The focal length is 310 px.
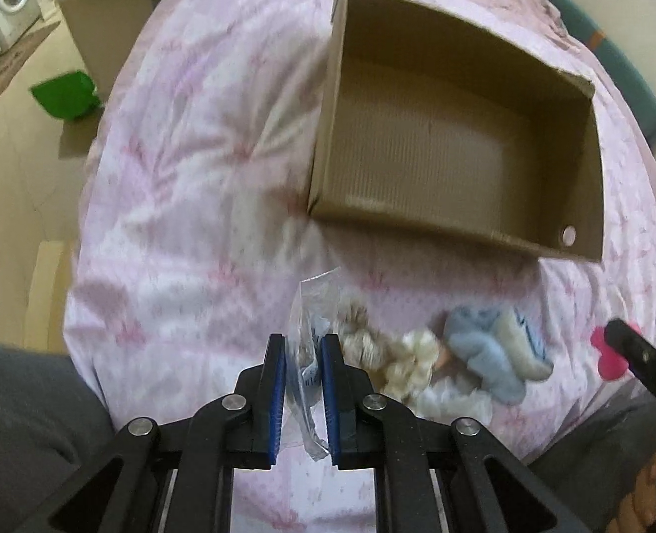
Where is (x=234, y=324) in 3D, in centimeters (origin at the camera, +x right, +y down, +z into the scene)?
(-7.0, 4.4, 22.2)

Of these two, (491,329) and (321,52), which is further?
(321,52)

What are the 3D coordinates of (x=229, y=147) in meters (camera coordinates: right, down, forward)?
(-0.092, -0.113, 0.265)

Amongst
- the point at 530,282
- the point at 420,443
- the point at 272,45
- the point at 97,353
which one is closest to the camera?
the point at 420,443

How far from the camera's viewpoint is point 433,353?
18.6 cm

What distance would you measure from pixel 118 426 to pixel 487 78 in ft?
1.53

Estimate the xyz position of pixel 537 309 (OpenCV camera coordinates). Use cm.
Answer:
(22.4, 4.6, 27.0)

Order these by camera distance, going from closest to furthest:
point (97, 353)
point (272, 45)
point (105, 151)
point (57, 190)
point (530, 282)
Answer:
point (97, 353) → point (105, 151) → point (530, 282) → point (272, 45) → point (57, 190)

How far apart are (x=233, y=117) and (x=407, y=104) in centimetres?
17.7

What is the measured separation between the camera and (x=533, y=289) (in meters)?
0.28

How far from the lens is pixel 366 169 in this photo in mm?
273

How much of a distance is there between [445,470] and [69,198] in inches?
42.23

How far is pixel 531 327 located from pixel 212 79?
0.38m

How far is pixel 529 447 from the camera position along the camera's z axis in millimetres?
209

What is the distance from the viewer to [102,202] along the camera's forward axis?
0.742ft

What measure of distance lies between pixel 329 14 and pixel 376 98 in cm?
24.5

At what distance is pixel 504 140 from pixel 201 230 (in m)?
0.34

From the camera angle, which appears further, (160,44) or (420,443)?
(160,44)

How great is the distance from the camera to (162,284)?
0.691 ft

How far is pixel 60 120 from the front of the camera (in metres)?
0.73

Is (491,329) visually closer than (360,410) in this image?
No

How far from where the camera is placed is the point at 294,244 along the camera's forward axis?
24.8 cm

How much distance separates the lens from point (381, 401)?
81 millimetres
